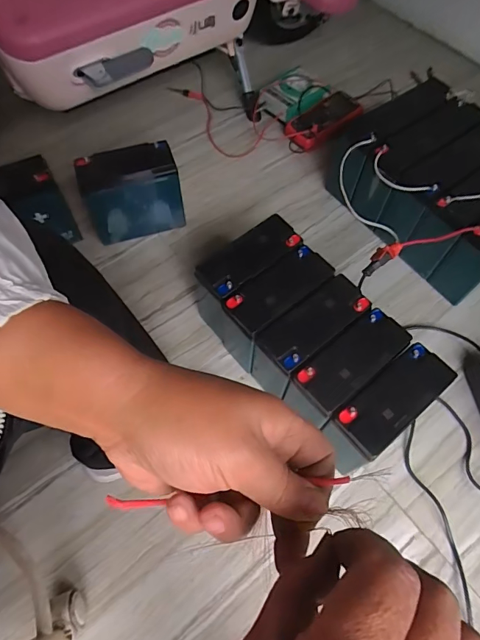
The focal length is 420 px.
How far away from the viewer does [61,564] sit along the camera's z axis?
24.09 inches

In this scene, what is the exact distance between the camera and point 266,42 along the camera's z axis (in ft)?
4.13

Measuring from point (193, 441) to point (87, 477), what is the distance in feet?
1.86

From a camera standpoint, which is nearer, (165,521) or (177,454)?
(177,454)

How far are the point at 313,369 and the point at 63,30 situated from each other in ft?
2.37

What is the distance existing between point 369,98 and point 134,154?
0.73m

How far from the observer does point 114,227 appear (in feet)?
2.77

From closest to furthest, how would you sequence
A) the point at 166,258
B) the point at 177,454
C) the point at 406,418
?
the point at 177,454 < the point at 406,418 < the point at 166,258

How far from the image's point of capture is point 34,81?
0.77 metres

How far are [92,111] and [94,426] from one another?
1076 millimetres

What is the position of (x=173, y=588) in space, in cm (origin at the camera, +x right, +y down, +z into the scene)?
(-9.7, 39.1, 60.4)

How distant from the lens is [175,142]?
3.368ft

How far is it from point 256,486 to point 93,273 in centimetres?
26.3

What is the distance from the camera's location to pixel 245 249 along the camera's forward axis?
26.56 inches

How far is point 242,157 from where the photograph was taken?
102.8 centimetres

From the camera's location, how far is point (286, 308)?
62.4 cm

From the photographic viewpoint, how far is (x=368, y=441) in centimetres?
53.9

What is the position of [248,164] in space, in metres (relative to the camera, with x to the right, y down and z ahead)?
(0.021, -0.379, 1.011)

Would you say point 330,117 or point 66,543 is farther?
point 330,117

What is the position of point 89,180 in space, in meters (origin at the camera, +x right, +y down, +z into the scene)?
(-0.272, -0.252, 0.750)

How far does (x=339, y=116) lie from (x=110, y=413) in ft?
3.50

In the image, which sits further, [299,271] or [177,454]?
[299,271]

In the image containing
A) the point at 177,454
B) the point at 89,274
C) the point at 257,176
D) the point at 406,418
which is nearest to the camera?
the point at 177,454
